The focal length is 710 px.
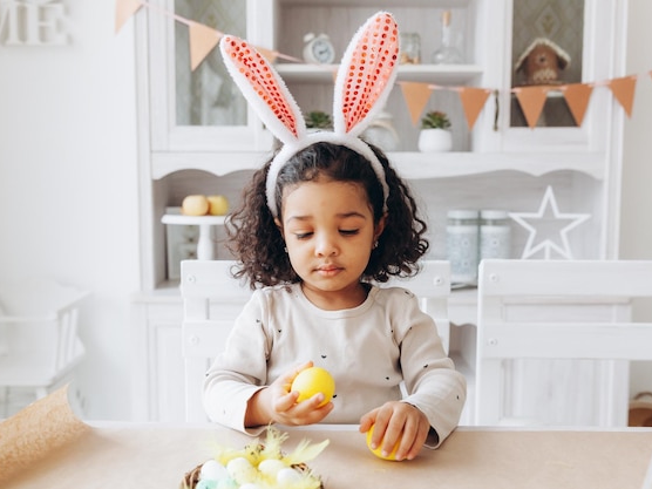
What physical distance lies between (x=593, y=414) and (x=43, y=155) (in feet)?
6.10

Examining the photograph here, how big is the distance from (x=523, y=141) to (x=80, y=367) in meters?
1.58

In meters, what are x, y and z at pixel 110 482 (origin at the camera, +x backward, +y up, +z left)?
(-0.65, -0.22, 0.20)

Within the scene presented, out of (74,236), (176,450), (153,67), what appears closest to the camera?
(176,450)

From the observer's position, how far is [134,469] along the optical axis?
2.20 ft

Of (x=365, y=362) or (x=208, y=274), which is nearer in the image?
(x=365, y=362)

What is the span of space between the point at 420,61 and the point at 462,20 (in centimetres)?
22

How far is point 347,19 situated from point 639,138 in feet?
3.30

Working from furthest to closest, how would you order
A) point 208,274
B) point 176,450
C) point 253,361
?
point 208,274
point 253,361
point 176,450

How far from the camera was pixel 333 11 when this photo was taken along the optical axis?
220 centimetres

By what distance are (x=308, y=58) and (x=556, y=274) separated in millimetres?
1189

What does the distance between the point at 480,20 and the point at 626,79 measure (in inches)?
17.1

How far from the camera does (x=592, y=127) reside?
6.48ft

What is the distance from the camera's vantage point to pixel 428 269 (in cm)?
110

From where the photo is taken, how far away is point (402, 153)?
2.06 m

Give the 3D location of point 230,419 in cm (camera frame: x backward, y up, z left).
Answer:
(-77, -19, 10)

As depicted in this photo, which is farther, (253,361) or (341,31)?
(341,31)

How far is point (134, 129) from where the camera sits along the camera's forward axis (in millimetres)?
2248

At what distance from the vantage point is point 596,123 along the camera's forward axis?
6.47 ft

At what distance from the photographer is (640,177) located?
228 cm

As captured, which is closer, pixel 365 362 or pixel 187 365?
pixel 365 362

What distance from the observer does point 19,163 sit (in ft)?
7.54

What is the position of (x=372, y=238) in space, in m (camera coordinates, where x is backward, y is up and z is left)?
(-0.90, 0.01, -0.06)
